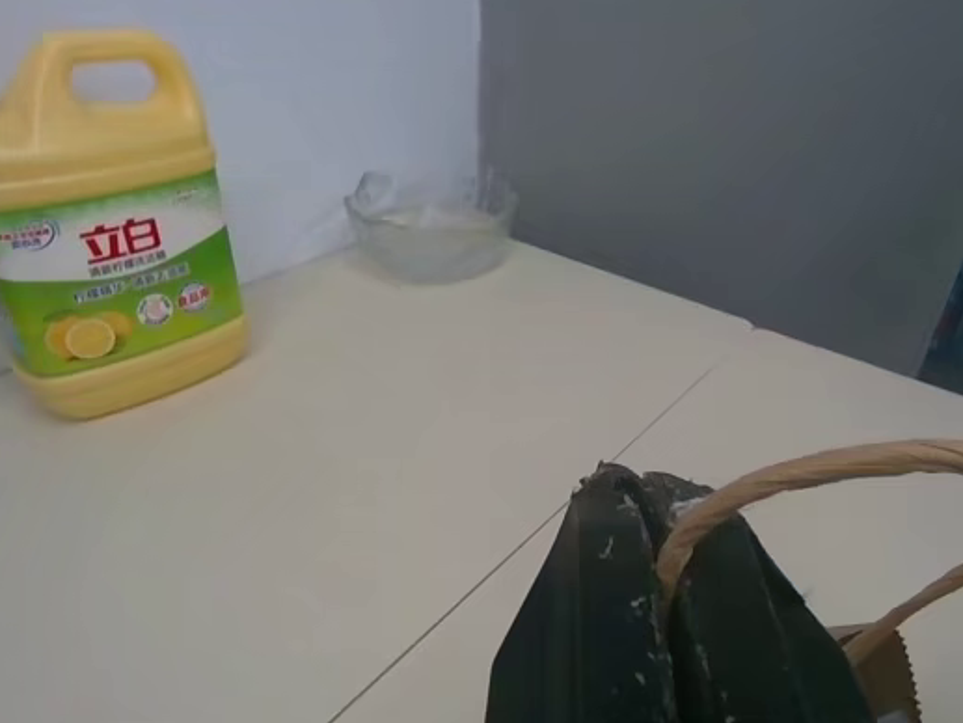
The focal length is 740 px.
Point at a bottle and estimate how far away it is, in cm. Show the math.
Pixel: (108, 278)
Edges: (64, 32), (133, 403)
Size in pixels = sqrt((133 - 64)**2 + (403 - 32)**2) = 377 px
Real size ~ 22.6 cm
Distance = focal length * real size / size in pixels = 740 * 22.6 / 377 = 44.4 cm
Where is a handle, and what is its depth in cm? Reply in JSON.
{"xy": [43, 88], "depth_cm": 39.6}
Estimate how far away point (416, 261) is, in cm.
67.6
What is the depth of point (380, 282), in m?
0.696
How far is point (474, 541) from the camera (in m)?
0.422
